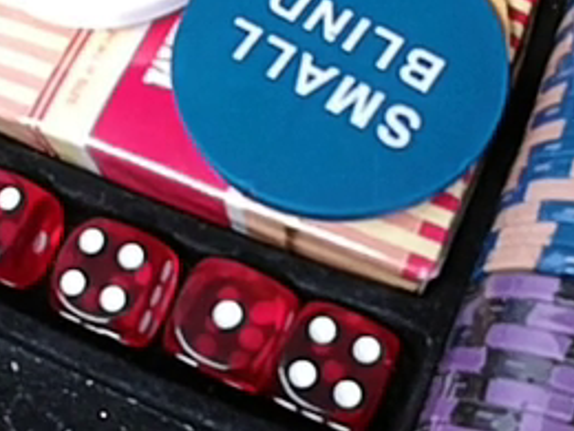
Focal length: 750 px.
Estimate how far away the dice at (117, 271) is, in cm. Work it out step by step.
True size: about 1.6 cm
Opposite edges: (92, 330), (136, 231)
Size in the image = sqrt((136 - 92)^2 + (330 - 231)^2) = 108 px
Depth = focal length * true size / size in the image = 750 * 1.6 / 108 = 11.1 cm
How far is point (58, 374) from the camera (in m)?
0.116
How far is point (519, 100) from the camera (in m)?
0.115
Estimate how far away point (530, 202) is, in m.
0.097
